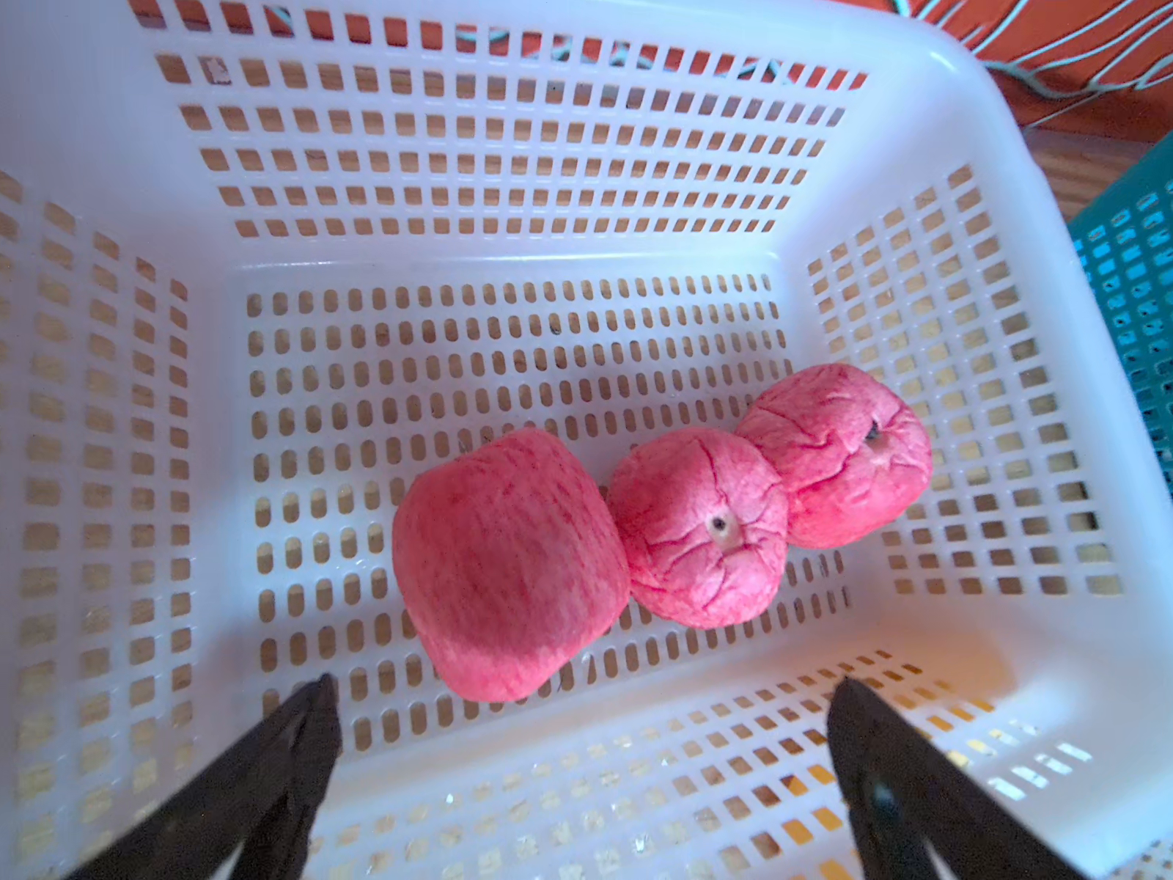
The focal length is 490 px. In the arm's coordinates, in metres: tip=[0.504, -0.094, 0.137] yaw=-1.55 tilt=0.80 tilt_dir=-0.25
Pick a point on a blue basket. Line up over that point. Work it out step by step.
Blue basket: pixel (1164, 236)
Going straight down, the gripper lands at: (540, 668)
Offset right in the picture ≈ 0.317 m
Offset up in the picture ≈ 0.178 m
Picture right, in the arm's axes = (cos(yaw), sin(yaw)) = (cos(-1.55), sin(-1.55)) = (0.021, -1.000)
Picture up, in the arm's axes = (-sin(yaw), cos(yaw)) = (1.000, 0.021)
Move = offset right · picture right + offset up · picture up = 0.317 · (0.021, -1.000) + 0.178 · (1.000, 0.021) = (0.185, -0.313) m
Goal = tip + move = (0.504, -0.094) + (0.185, -0.313) = (0.689, -0.407) m
Distance to move = √(0.185² + (-0.313)²) = 0.364 m
Lined up to begin with (within 0.02 m)? 0.364 ≥ 0.02, so no
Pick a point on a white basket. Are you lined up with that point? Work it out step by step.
White basket: pixel (568, 240)
Going straight down, the gripper lands at: (540, 668)
Offset right in the picture ≈ 0.019 m
Offset up in the picture ≈ 0.168 m
Picture right, in the arm's axes = (cos(yaw), sin(yaw)) = (cos(-1.55), sin(-1.55)) = (0.021, -1.000)
Picture up, in the arm's axes = (-sin(yaw), cos(yaw)) = (1.000, 0.021)
Move = offset right · picture right + offset up · picture up = 0.019 · (0.021, -1.000) + 0.168 · (1.000, 0.021) = (0.168, -0.015) m
Goal = tip + move = (0.504, -0.094) + (0.168, -0.015) = (0.672, -0.109) m
Distance to move = √(0.168² + (-0.015)²) = 0.169 m
Lined up (within 0.02 m)? 0.169 ≥ 0.02, so no
